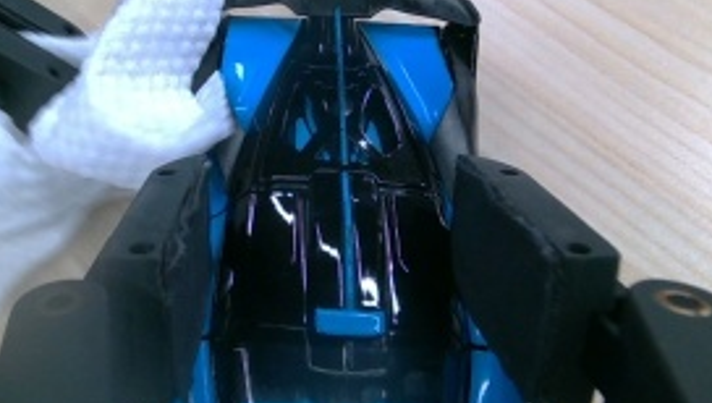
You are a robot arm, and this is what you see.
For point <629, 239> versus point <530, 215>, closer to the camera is point <530, 215>.
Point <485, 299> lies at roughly 8.4 cm from the camera.
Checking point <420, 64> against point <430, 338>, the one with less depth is point <430, 338>.
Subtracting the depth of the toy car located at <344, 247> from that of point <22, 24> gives 3.3 cm.
